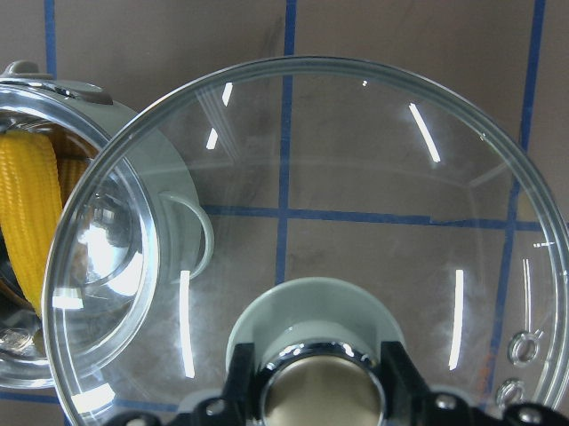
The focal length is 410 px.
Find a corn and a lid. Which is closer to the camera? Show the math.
Corn: at (30, 199), depth ~ 34.8 cm
Lid: at (348, 172), depth ~ 42.3 cm
Depths: 34.8 < 42.3
Closer: corn
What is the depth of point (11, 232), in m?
0.354
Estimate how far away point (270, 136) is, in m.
0.410
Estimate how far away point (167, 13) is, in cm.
41.2
